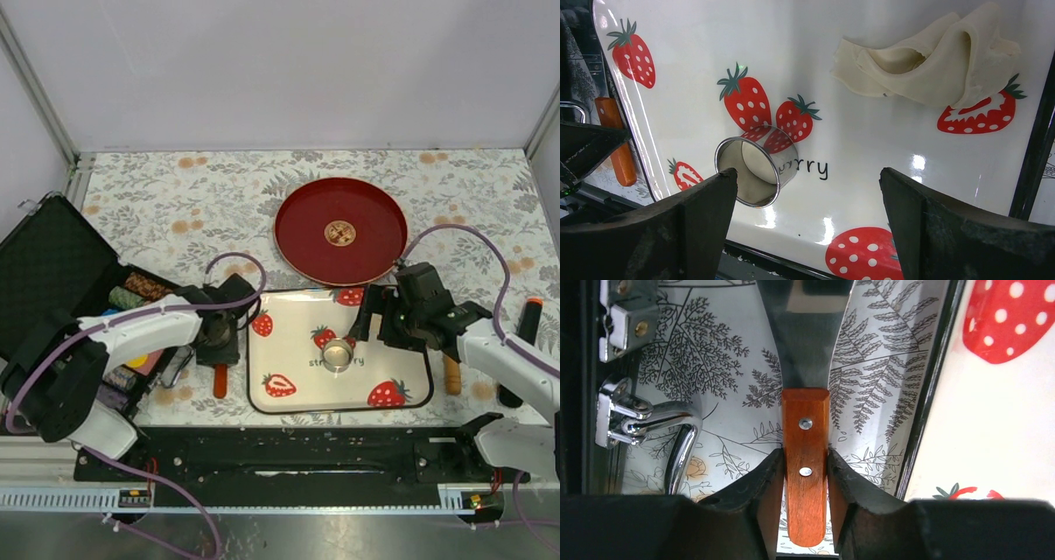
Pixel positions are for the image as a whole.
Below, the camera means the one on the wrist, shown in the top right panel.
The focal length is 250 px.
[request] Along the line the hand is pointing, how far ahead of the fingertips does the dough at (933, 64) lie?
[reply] 30 mm
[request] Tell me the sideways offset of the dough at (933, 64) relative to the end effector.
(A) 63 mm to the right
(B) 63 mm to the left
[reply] A
